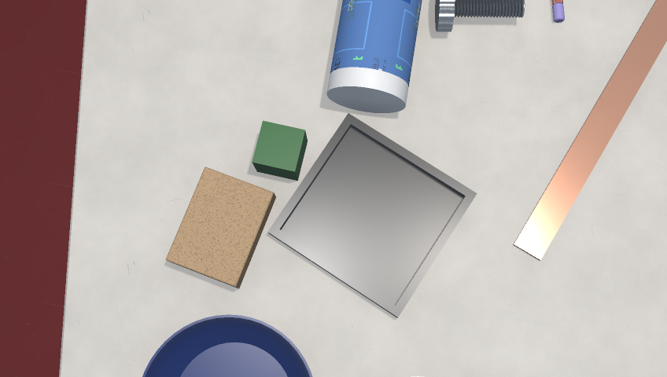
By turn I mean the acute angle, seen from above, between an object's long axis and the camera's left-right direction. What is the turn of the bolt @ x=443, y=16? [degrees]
1
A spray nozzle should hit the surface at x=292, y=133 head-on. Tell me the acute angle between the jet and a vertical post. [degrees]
0
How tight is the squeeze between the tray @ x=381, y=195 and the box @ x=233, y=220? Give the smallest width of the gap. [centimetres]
0.6
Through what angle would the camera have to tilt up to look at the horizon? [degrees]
79
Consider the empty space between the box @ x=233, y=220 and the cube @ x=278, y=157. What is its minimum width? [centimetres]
1.4
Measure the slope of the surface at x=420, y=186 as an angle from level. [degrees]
0
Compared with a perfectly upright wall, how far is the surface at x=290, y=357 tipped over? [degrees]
30
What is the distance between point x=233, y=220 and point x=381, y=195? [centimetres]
11.8
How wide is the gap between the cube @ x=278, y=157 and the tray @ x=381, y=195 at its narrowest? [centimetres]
0.5
